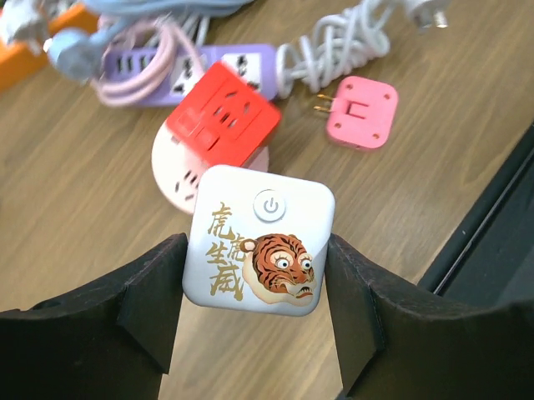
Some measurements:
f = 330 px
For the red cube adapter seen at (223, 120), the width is 2.3 inches.
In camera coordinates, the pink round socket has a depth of 11.1 inches.
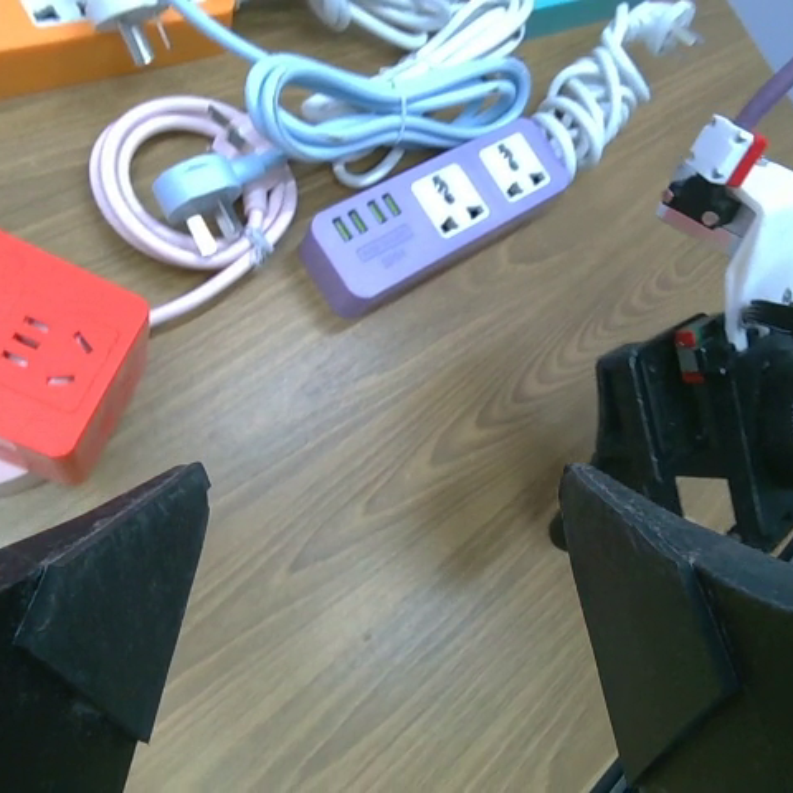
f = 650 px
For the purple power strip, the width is 2.0 inches.
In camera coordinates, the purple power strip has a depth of 12.6 inches.
